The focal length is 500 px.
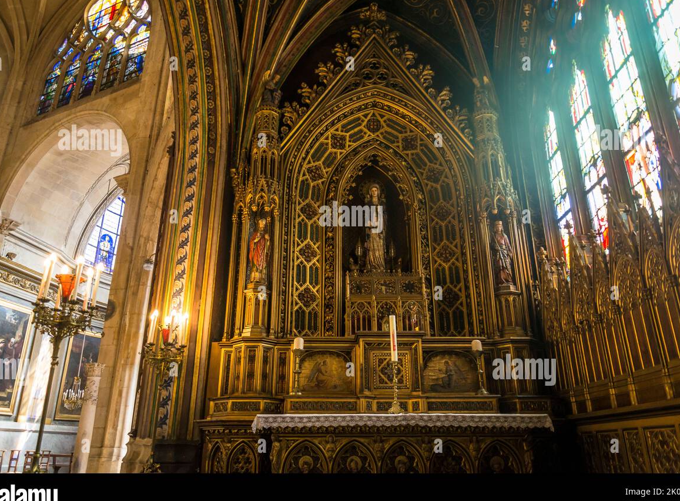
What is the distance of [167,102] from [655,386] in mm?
13112

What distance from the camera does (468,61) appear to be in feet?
38.3

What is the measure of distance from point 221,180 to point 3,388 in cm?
1092

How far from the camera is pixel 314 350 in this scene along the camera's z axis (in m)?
9.58

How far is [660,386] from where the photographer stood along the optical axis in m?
5.68

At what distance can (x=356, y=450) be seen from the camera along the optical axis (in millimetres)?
7734

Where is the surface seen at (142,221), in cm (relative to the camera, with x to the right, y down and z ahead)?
(-522, -76, 1342)

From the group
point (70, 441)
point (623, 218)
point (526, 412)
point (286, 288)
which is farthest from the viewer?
point (70, 441)

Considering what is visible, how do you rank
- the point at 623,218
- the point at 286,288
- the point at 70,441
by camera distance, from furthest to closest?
1. the point at 70,441
2. the point at 286,288
3. the point at 623,218

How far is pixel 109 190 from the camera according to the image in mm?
19185

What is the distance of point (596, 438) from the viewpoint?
7208mm

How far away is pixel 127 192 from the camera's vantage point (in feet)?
44.7

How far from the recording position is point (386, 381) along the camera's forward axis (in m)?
9.09

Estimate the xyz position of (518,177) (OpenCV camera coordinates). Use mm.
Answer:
(3756, -1530, 10504)

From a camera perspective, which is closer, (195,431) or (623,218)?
(623,218)

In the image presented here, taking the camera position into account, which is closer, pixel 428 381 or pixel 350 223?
pixel 428 381

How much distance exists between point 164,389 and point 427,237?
6.00m

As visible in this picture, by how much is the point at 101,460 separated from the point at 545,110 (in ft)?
39.6

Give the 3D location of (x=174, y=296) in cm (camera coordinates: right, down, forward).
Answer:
(-301, 84, 927)

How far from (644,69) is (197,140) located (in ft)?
26.5

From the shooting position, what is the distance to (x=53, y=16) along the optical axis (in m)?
18.0

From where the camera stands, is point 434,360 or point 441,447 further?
point 434,360

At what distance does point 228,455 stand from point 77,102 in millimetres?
13243
